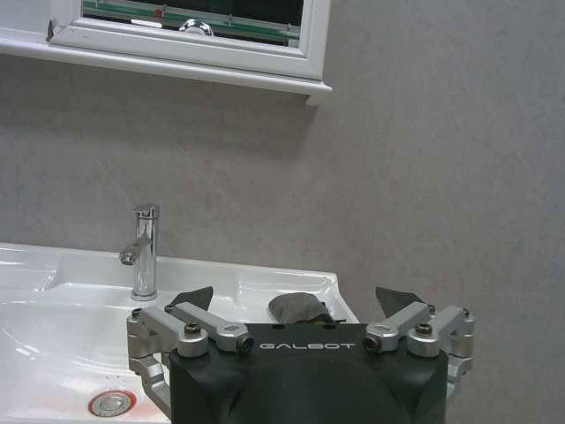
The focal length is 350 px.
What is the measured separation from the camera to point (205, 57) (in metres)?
0.608

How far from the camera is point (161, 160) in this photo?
0.732 meters

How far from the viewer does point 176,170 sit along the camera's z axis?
2.417ft

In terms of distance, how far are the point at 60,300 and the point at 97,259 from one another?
0.348 feet

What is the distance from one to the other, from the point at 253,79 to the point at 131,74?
279 mm

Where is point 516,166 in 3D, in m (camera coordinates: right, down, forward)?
(0.555, -0.111, 0.792)

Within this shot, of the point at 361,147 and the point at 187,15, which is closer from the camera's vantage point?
the point at 187,15

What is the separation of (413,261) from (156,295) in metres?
0.575

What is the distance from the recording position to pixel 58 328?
0.623 metres

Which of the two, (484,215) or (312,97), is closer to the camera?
(312,97)

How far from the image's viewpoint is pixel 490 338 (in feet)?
2.749

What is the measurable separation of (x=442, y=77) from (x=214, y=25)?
501 mm

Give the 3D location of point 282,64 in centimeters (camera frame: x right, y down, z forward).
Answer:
(0.7, -27.0, 61.9)

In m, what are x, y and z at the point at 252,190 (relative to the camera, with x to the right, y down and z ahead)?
(-0.055, -0.052, 0.754)

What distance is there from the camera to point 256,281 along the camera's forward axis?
0.746 metres

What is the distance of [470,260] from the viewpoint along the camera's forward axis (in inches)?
31.91

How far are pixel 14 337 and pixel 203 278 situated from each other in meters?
0.344

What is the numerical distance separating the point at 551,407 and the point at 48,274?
1228 mm

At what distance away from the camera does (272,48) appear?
2.031 feet

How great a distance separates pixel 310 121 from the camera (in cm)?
74.6
